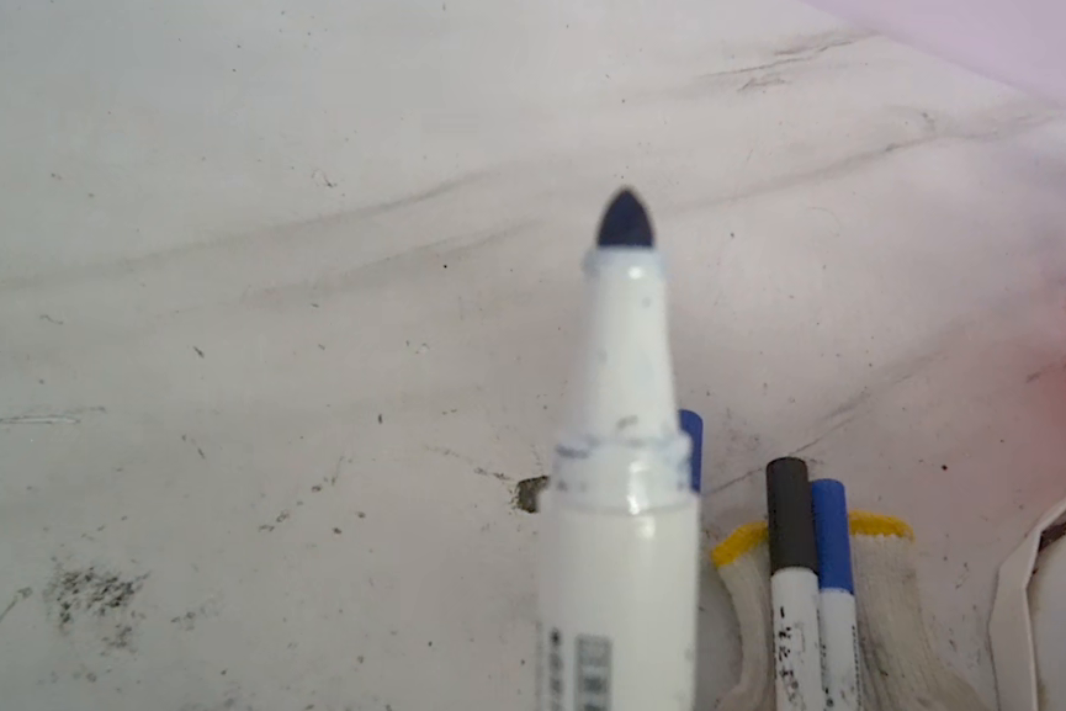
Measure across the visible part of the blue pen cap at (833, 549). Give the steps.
Physical size ≈ 3.2 cm
Edge pixels: (826, 480), (837, 588)
Size in the image = √((837 - 826)² + (588 - 480)²) = 109 px
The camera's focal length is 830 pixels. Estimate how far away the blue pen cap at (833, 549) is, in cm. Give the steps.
Depth = focal length × physical size / size in the image = 830 × 3.2 / 109 = 24.4 cm
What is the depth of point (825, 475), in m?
0.292
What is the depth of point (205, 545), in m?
0.207
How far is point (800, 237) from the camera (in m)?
0.338
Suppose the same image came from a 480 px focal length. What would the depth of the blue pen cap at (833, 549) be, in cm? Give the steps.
Depth = focal length × physical size / size in the image = 480 × 3.2 / 109 = 14.1 cm
